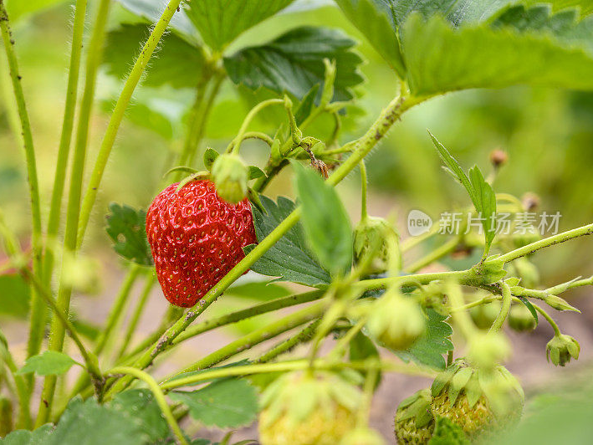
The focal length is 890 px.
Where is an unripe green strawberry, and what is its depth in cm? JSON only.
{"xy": [477, 398], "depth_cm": 23.8}
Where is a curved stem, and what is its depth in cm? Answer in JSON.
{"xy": [278, 231], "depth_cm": 23.4}
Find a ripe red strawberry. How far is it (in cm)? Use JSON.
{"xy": [196, 238], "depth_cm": 26.4}
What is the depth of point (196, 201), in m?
0.265
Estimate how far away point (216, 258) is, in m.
0.265
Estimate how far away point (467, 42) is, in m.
0.212
